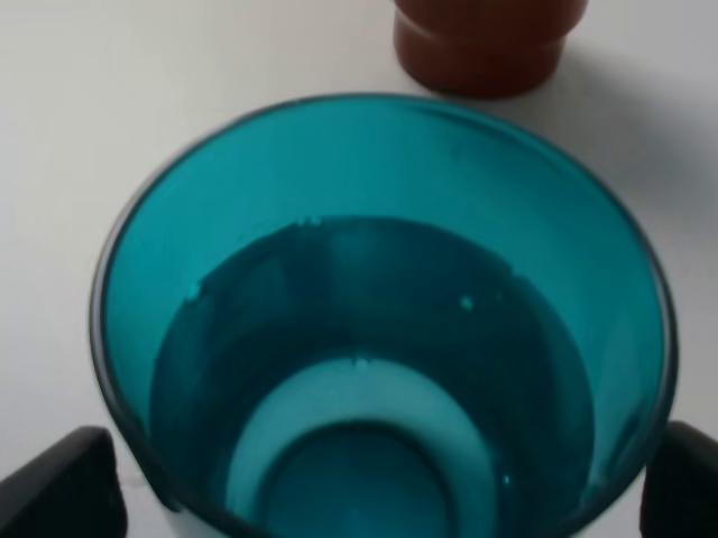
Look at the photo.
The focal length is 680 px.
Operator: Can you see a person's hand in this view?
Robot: No, no hand is visible.
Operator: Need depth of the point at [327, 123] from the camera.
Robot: 104 millimetres.
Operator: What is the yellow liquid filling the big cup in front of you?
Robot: There's no yellow liquid; the cup looks empty.
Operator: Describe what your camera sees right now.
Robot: A glossy teal cup or bowl fills most of the view, seen from above so its inside is visible. Behind it, at the top edge, is part of a reddish-brown object on a pale surface. Dark gripper fingertips show at the lower left and right edges.
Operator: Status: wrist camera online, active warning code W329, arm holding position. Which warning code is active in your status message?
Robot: W329
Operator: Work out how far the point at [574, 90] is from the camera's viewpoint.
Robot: 262 millimetres.
